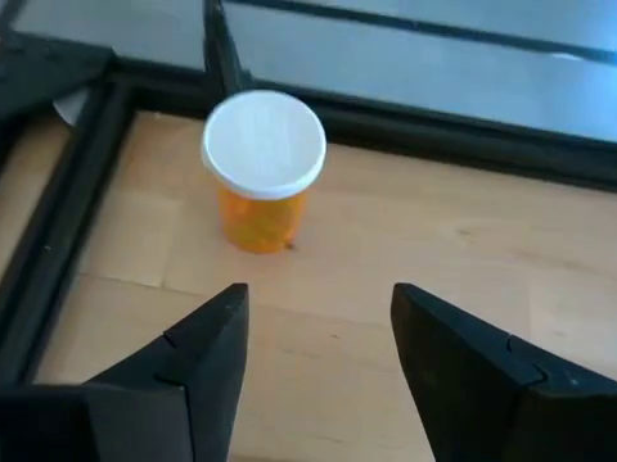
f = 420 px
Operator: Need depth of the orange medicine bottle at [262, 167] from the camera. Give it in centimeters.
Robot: around 14.6 centimeters
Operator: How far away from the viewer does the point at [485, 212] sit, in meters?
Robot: around 0.233 meters
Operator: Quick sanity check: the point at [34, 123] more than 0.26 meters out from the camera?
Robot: no
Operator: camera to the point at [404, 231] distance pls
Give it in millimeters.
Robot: around 221 millimeters
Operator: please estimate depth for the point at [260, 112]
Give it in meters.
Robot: around 0.154 meters
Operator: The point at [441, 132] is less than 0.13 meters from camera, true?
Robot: no
